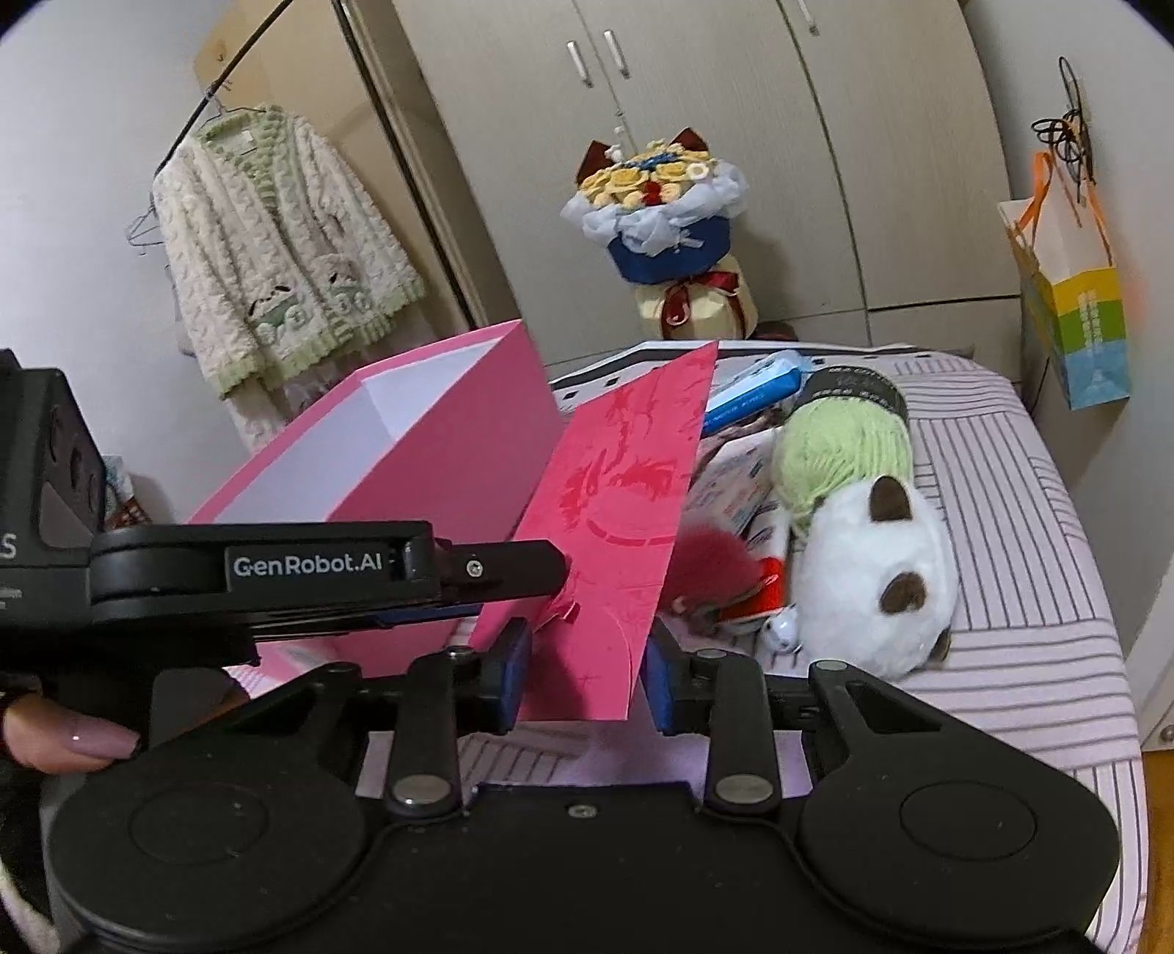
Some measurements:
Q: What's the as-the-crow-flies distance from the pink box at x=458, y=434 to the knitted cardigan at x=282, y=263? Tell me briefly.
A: Roughly 37.5 inches in a straight line.
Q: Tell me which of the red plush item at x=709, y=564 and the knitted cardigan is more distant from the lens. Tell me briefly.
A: Looks like the knitted cardigan.
